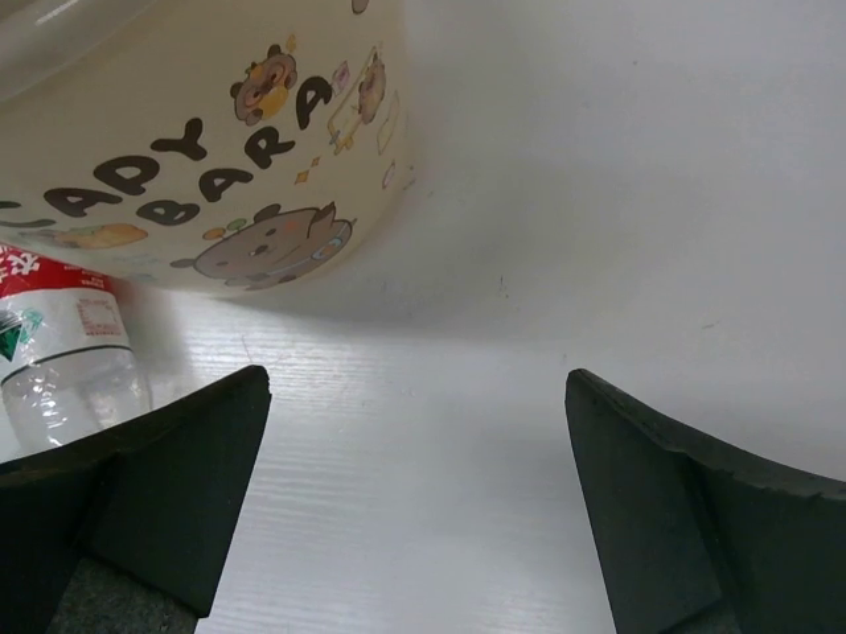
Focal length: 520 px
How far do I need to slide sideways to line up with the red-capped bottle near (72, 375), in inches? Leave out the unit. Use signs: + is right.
-7.1
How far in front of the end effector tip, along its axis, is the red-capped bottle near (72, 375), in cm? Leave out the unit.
6.2
